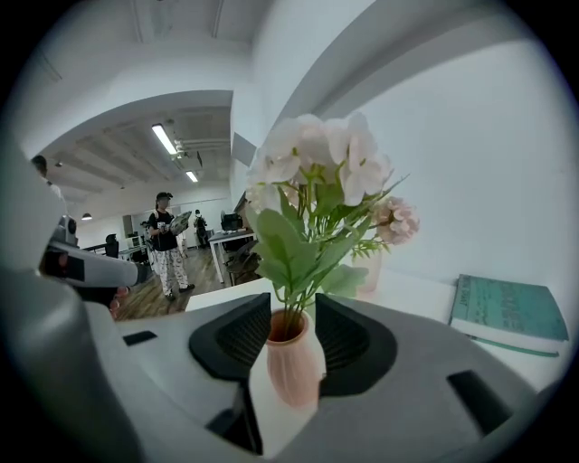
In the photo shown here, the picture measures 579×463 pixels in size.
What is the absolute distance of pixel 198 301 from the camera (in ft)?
1.157

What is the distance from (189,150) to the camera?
2501 millimetres

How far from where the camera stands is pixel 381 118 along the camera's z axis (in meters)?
0.306

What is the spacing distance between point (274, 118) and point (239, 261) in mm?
1648

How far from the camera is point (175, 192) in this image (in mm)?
4017

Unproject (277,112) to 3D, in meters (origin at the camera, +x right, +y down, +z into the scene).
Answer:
(-0.067, -0.591, 0.569)

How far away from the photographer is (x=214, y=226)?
4.684m

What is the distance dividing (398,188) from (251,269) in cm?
160.5

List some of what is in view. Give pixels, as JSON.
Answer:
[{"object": "ribbed pink vase", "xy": [294, 367]}]

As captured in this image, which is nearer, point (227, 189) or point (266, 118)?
point (266, 118)

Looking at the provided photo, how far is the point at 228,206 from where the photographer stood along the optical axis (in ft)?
15.571

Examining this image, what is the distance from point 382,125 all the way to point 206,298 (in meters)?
0.779

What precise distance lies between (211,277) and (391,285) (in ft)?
9.116

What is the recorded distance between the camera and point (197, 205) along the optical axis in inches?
172.69

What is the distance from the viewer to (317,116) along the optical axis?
537 millimetres

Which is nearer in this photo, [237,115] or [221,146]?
[237,115]

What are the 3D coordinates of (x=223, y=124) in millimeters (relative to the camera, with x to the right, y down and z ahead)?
(-1408, -2176, 2263)

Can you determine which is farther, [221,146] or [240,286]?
[221,146]
